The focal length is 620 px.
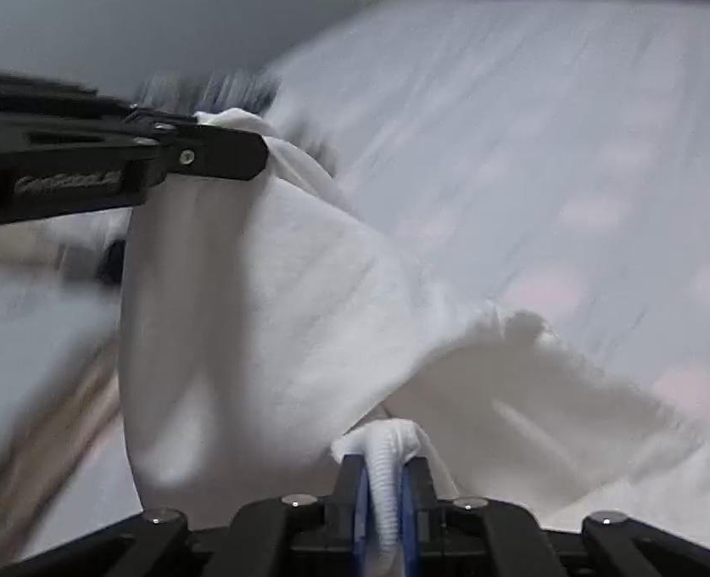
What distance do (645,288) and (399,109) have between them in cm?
53.2

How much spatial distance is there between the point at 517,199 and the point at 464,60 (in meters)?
0.490

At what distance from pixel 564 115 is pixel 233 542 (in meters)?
0.817

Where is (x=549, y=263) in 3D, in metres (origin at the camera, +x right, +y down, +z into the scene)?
(0.179, -0.024, 0.565)

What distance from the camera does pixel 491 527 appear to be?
0.086 metres

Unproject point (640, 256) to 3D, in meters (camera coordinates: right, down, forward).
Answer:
(0.261, -0.032, 0.539)

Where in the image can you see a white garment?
(246, 307)

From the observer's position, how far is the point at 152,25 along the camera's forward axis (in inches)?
63.40

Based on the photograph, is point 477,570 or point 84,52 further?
point 84,52

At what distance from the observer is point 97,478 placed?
0.498 m

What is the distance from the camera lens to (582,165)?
0.686 meters

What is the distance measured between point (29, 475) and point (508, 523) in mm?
507

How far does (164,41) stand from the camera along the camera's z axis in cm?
165.9

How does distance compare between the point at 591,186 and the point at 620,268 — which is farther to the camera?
the point at 591,186

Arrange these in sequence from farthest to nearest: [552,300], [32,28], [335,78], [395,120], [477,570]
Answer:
[32,28] > [335,78] > [395,120] > [552,300] > [477,570]

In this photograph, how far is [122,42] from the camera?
61.59 inches

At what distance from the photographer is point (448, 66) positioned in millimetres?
1033

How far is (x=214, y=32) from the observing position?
1.770 meters
